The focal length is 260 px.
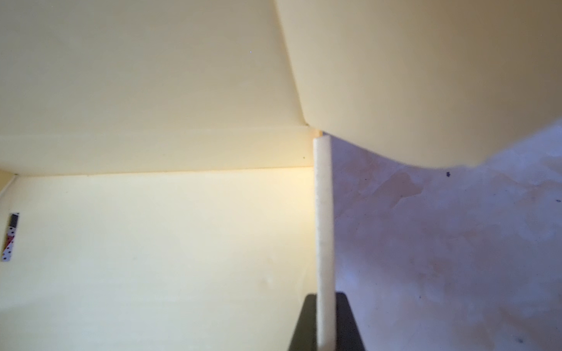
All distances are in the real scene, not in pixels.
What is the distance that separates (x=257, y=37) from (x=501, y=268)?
7.29 inches

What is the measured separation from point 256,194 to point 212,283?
0.137ft

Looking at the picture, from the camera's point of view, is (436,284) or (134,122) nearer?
(134,122)

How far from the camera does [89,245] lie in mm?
148

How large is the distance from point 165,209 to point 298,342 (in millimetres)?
97

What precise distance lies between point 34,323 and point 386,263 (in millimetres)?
199

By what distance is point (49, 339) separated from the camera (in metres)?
0.140

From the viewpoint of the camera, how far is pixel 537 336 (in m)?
0.120

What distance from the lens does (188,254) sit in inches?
5.22

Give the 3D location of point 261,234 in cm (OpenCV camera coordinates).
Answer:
(-0.7, 2.5, 12.3)

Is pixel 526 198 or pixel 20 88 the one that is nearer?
pixel 20 88

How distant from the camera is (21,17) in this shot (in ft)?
0.168

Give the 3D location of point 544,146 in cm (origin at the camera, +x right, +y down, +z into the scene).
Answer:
(18.3, -1.9, 15.3)

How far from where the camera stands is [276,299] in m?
0.115

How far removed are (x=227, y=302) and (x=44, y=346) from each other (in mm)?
88

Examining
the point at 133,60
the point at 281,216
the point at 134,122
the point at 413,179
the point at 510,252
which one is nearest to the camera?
the point at 133,60

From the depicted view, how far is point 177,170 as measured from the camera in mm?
143

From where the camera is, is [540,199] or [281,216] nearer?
[281,216]

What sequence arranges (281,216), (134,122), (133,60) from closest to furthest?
(133,60)
(134,122)
(281,216)

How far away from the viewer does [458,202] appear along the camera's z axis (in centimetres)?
17.6

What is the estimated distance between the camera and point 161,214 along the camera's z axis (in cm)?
14.2

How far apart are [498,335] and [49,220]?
24.8 centimetres

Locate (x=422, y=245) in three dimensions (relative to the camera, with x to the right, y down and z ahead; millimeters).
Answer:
(105, 48, 180)
